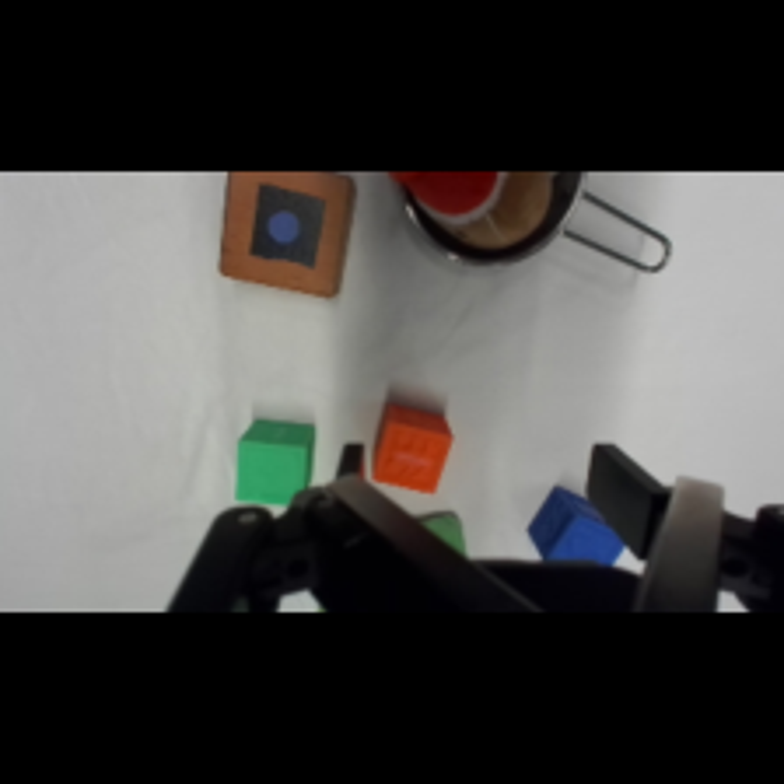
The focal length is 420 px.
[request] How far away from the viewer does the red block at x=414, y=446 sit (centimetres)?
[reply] 34.3 cm
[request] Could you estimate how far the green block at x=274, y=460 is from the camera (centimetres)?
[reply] 34.7 cm
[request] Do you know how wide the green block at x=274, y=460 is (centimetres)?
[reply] 5.7 cm
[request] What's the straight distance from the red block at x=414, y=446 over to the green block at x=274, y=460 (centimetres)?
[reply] 11.5 cm
